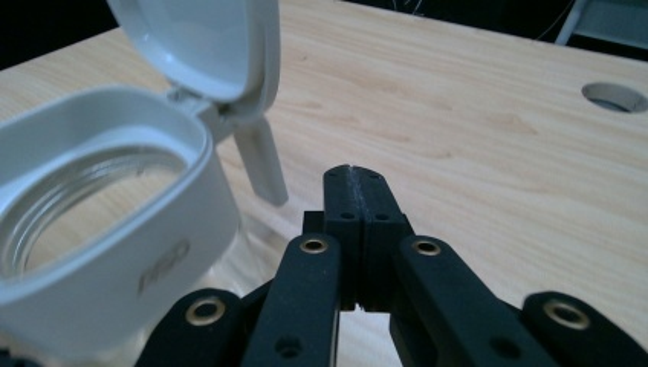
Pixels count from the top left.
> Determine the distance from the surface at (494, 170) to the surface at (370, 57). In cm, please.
19.0
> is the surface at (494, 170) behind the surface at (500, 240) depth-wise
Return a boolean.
True
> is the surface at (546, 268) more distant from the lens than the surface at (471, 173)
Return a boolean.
False
